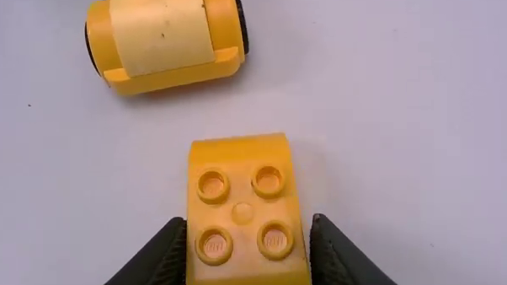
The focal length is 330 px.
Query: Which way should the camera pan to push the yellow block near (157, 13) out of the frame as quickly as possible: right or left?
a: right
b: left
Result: a
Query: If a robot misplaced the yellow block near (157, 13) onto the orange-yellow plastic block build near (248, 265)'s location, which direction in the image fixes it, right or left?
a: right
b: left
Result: b
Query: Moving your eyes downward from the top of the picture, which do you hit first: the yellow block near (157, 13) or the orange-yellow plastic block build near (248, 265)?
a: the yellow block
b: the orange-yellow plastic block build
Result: a
